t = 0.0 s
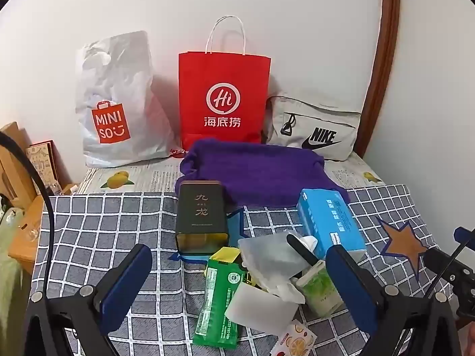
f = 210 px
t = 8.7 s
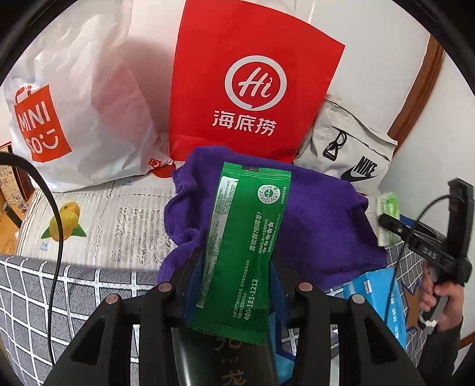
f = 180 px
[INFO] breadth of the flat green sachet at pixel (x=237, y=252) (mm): 39
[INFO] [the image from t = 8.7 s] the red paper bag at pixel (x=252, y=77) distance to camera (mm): 198
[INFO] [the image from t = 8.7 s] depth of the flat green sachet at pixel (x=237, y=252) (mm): 103
